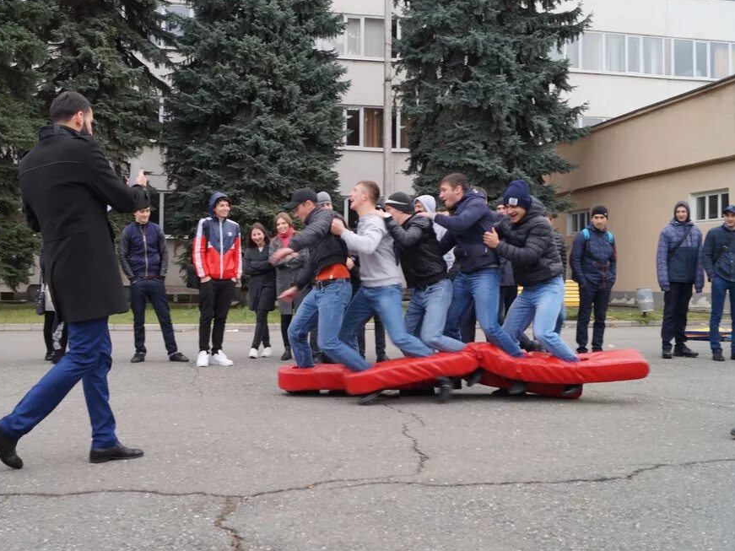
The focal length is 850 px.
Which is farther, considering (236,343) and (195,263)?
(236,343)

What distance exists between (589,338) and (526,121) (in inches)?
466

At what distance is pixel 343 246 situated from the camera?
7.97m

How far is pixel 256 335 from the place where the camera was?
12.2 metres

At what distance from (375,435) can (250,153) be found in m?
18.8

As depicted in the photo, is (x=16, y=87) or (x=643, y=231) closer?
(x=16, y=87)

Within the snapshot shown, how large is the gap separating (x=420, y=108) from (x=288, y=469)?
21749mm

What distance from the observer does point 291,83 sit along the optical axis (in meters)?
24.5

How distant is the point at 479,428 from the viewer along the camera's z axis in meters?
6.53

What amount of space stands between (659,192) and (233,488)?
23.6 m

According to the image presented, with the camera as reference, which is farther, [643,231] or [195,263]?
[643,231]

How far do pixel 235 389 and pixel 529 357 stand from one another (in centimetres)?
298

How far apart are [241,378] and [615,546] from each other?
6.32 m

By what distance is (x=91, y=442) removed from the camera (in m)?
5.53

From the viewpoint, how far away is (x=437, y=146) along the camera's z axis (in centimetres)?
2604

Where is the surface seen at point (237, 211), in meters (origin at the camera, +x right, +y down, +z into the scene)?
(-3.66, -1.81, 23.70)

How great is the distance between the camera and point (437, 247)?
834 centimetres

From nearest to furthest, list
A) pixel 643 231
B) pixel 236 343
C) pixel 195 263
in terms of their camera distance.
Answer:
1. pixel 195 263
2. pixel 236 343
3. pixel 643 231

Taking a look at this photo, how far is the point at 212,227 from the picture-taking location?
1071cm

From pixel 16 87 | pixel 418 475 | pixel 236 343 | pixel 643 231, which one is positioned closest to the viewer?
pixel 418 475

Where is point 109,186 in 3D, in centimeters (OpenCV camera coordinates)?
(-159, -55, 512)

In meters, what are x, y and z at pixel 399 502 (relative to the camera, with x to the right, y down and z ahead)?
(0.16, 1.17, 4.42)

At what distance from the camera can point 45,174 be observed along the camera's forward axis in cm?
507
